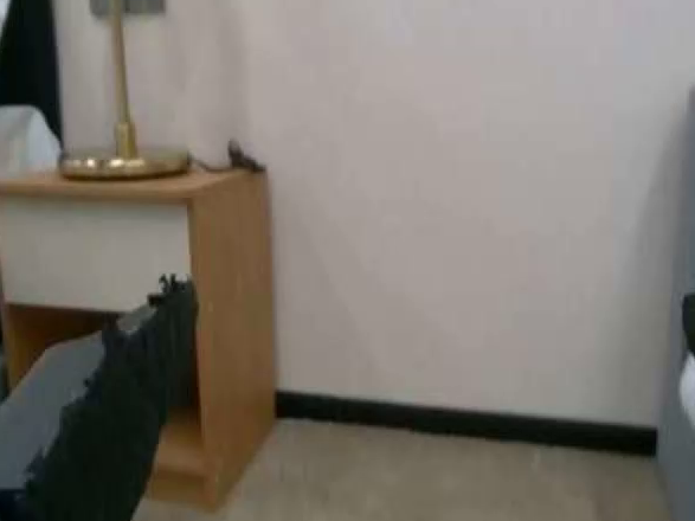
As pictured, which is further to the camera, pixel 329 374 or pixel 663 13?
pixel 329 374

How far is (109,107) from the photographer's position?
1.34 meters

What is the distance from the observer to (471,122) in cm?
115.0

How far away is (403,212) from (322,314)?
0.820 feet

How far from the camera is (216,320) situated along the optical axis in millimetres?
1040

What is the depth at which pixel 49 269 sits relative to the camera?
1.03m

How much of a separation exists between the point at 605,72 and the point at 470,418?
589 millimetres

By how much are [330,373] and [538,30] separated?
689 millimetres

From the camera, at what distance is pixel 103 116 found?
53.05 inches

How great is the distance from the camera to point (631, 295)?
1113mm

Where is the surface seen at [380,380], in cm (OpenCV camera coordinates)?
(7.5, 20.1, 127.1)

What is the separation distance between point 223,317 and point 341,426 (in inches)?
14.38

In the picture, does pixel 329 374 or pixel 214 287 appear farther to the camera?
pixel 329 374

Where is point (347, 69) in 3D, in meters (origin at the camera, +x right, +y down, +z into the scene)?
(0.003, -0.292, 1.201)

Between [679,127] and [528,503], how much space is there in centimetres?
60.1

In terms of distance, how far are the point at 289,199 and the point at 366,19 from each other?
324 mm

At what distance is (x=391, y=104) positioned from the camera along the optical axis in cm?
118.8

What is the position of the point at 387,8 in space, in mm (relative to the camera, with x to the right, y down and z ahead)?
(82, -374, 1164)

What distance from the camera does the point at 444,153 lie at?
1.17 m

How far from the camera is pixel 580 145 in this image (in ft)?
3.61
